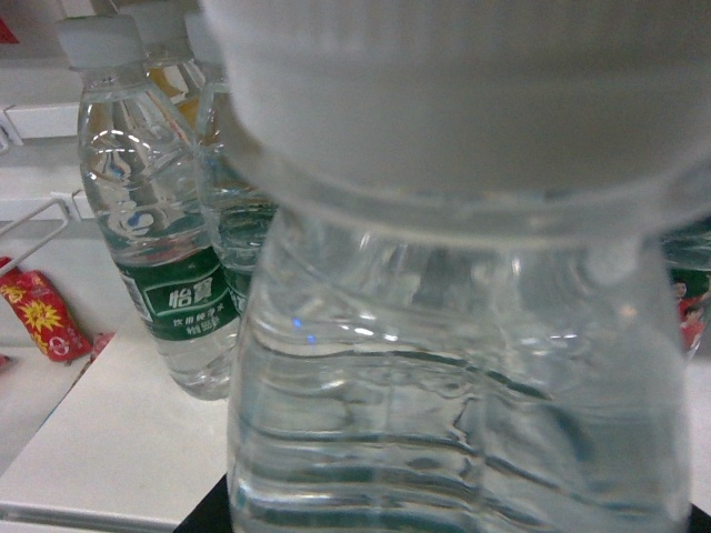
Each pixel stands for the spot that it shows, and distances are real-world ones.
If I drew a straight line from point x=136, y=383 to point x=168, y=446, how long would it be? About 2.7in
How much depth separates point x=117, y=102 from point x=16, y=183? About 12.3in
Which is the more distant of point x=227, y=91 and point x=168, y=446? Point x=168, y=446
